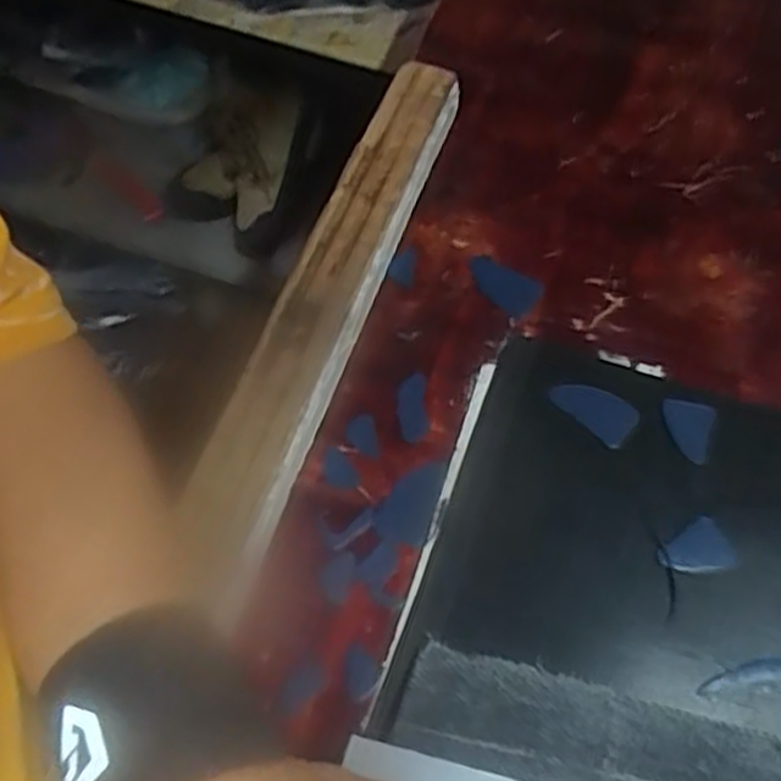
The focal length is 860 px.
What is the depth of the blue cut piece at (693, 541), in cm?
35.7
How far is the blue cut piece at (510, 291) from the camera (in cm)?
42.4
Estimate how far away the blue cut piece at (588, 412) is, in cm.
39.0
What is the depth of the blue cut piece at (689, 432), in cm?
38.6
